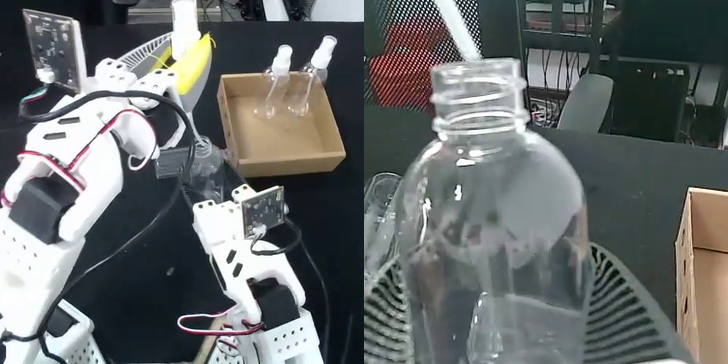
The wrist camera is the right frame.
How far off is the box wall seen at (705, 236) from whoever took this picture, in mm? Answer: Roughly 324 millimetres
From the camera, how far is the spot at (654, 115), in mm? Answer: Roughly 1648 millimetres
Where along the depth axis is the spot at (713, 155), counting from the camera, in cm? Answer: Roughly 42.4 centimetres
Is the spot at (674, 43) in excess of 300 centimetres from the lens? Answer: No
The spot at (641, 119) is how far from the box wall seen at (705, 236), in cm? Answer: Roughly 140.7 centimetres
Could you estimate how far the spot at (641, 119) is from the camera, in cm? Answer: Roughly 167.9 centimetres
